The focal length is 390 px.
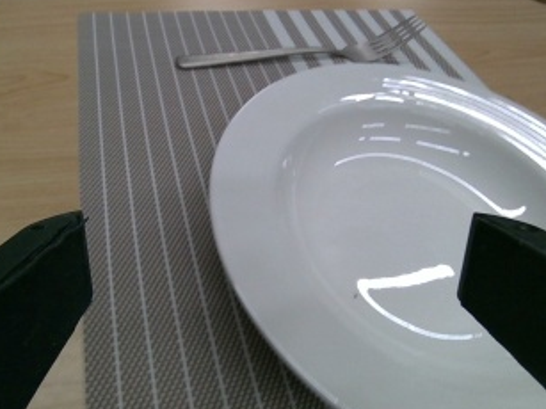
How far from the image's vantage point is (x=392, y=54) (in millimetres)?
325

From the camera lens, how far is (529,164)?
0.732 ft

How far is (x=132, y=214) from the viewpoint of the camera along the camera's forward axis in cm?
18.9

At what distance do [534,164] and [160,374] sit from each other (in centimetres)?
21.9

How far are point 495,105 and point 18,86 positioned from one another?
0.965 feet

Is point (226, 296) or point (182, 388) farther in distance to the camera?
point (226, 296)

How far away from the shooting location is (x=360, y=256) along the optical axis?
190mm

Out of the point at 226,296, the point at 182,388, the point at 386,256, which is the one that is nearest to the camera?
the point at 182,388

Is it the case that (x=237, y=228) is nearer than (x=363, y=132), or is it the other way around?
(x=237, y=228)

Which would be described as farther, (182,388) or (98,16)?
(98,16)

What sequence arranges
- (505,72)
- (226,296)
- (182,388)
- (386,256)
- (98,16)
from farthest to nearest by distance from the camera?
1. (505,72)
2. (98,16)
3. (386,256)
4. (226,296)
5. (182,388)

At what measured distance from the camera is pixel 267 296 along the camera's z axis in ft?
0.46

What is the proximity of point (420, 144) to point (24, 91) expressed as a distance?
246 mm

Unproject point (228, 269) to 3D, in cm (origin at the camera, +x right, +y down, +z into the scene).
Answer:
(-1.6, 2.4, 13.9)

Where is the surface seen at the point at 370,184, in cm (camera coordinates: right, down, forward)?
(5.4, -1.1, 21.9)

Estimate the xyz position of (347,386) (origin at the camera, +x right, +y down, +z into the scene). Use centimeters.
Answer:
(2.3, 5.8, 12.4)

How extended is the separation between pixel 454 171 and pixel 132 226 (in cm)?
18.4

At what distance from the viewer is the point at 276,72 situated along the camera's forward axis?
284mm

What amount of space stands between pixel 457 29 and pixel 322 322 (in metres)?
0.34

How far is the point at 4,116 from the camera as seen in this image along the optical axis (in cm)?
21.3

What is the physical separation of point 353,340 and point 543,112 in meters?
0.27

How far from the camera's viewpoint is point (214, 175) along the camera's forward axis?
0.17m

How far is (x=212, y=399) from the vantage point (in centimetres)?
14.6
